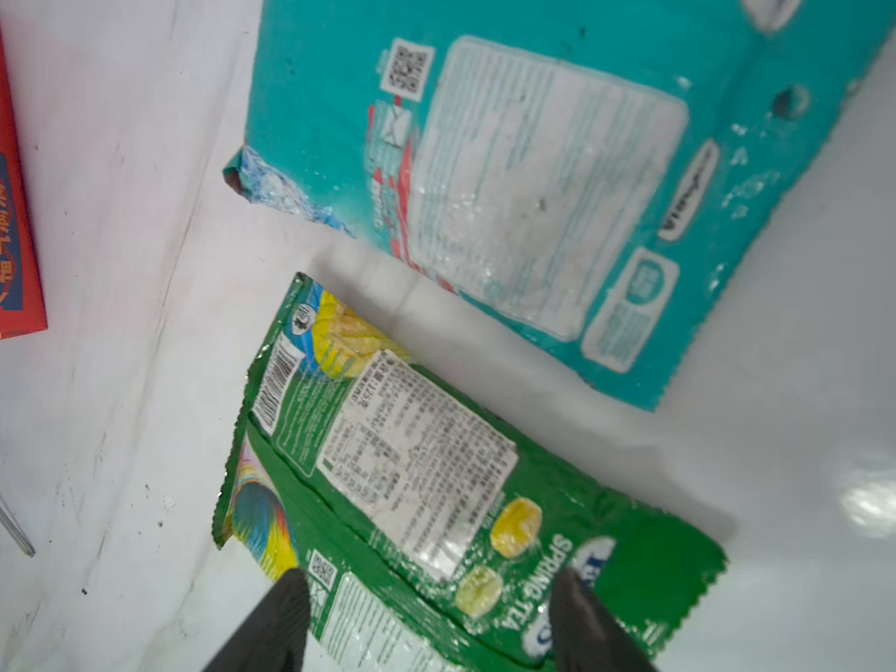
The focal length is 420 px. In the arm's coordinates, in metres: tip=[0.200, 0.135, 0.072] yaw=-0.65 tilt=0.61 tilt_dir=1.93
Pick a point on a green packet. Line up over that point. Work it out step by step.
Green packet: pixel (426, 466)
Where the gripper would land: (478, 521)
Offset right in the image ≈ -0.019 m
Offset up in the image ≈ 0.012 m
Image right, in the arm's axes = (cos(yaw), sin(yaw)) = (cos(-0.65), sin(-0.65)) = (0.796, -0.605)
Image up, in the arm's axes = (-sin(yaw), cos(yaw)) = (0.605, 0.796)
Move = offset right * image right + offset up * image up = -0.019 * (0.796, -0.605) + 0.012 * (0.605, 0.796) = (-0.008, 0.021) m
Target = tip + move = (0.200, 0.135) + (-0.008, 0.021) = (0.192, 0.156) m
Length of the move = sqrt((-0.008)^2 + 0.021^2) = 0.022 m
Lined up before the move (within 0.02 m)? 0.022 >= 0.02, so no
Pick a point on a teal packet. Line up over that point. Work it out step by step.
Teal packet: pixel (523, 162)
Where the gripper would land: (478, 521)
Offset right in the image ≈ 0.010 m
Offset up in the image ≈ 0.092 m
Image right, in the arm's axes = (cos(yaw), sin(yaw)) = (cos(-0.65), sin(-0.65)) = (0.796, -0.605)
Image up, in the arm's axes = (-sin(yaw), cos(yaw)) = (0.605, 0.796)
Move = offset right * image right + offset up * image up = 0.010 * (0.796, -0.605) + 0.092 * (0.605, 0.796) = (0.064, 0.067) m
Target = tip + move = (0.200, 0.135) + (0.064, 0.067) = (0.264, 0.202) m
Length of the move = sqrt(0.064^2 + 0.067^2) = 0.093 m
Lined up before the move (within 0.02 m)? 0.093 >= 0.02, so no
